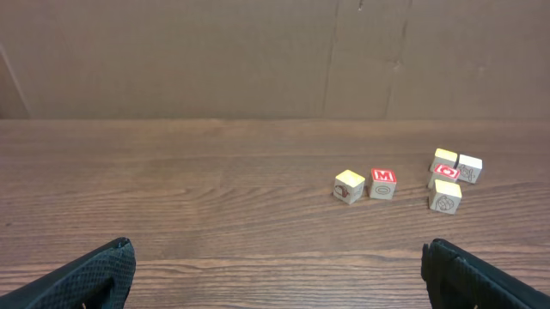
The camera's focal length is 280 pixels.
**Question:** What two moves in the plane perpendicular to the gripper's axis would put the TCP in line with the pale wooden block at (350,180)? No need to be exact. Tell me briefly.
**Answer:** It's 10 cm to the right and 12 cm down.

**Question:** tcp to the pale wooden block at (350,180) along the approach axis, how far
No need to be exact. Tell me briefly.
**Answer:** 25 cm forward.

